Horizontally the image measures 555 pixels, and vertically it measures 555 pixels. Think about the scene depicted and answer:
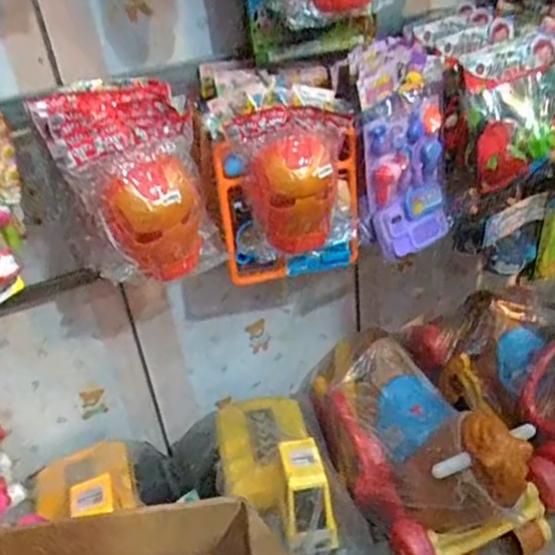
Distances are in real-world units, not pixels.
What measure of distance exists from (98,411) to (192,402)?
0.25m

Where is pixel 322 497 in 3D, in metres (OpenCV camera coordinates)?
(0.089, 0.441, 1.162)

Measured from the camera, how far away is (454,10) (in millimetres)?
1165

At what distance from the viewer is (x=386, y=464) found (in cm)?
138.4

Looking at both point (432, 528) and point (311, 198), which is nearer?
point (311, 198)

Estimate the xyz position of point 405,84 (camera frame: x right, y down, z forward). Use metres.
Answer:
(0.234, -0.353, 1.061)

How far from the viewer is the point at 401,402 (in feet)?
4.79

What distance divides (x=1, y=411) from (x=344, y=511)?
833 mm

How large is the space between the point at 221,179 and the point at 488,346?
979 millimetres

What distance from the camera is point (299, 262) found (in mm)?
1154

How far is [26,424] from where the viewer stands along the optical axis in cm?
142.8

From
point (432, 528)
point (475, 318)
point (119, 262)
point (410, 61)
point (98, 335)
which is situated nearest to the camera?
point (119, 262)

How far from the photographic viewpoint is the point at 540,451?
1.37 metres

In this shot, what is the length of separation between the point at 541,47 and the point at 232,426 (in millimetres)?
1015

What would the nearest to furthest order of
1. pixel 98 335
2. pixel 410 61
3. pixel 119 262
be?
pixel 119 262 → pixel 410 61 → pixel 98 335

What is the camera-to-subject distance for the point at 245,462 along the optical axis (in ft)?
4.28

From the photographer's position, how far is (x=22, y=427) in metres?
1.43

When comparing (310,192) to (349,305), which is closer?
(310,192)

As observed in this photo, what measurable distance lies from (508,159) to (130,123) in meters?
0.72

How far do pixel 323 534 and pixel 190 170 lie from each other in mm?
775

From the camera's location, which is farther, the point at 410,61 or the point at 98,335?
the point at 98,335

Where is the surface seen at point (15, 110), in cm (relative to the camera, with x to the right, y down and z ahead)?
(-47.9, -30.5, 106.1)

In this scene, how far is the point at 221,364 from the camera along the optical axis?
1.57 m
